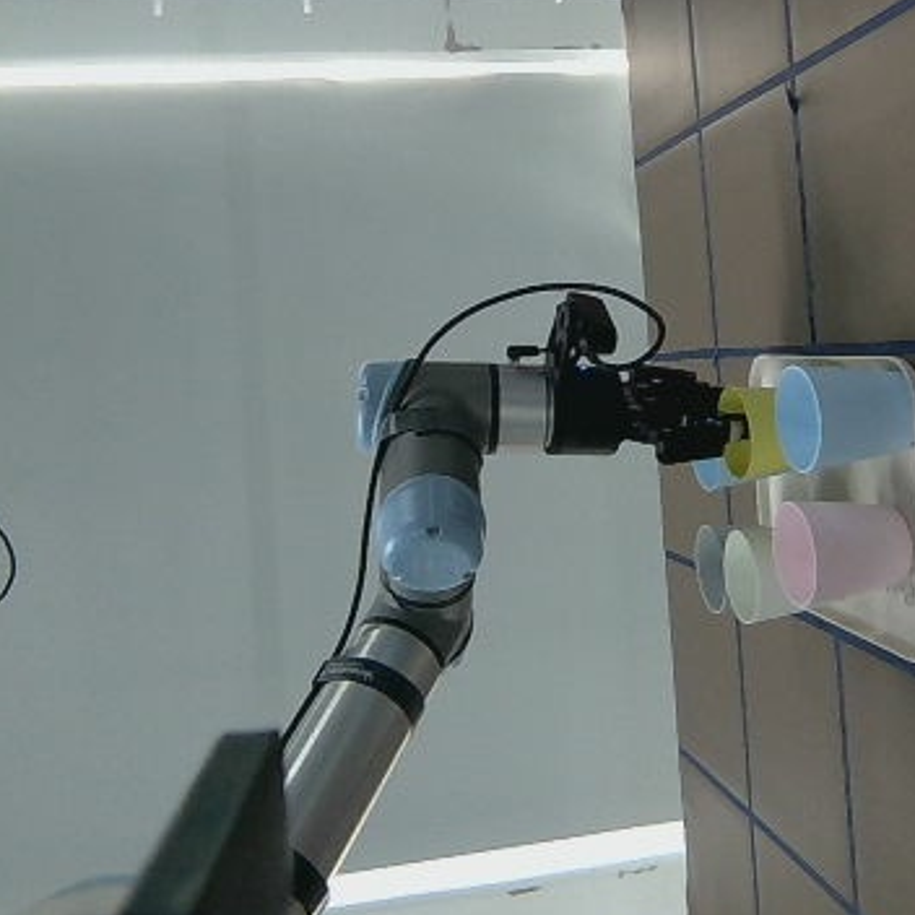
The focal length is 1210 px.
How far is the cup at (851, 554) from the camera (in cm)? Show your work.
Physical size: about 10.1 cm
Edges: (773, 554), (913, 554)
Size in the image = 913 - 773 = 140 px
Depth = focal length * physical size / size in the image = 1210 * 10.1 / 140 = 87.3 cm
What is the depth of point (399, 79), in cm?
271.5
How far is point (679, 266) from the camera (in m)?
1.354
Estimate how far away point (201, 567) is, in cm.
256.2
